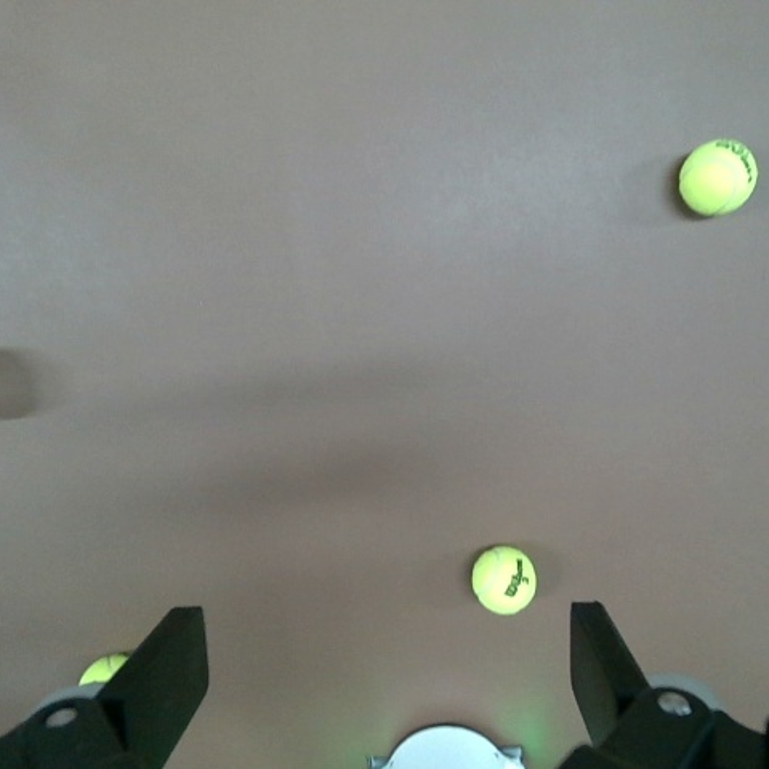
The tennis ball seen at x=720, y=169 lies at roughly 55.7 cm from the camera.
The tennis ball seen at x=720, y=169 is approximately 6.6 cm in width.
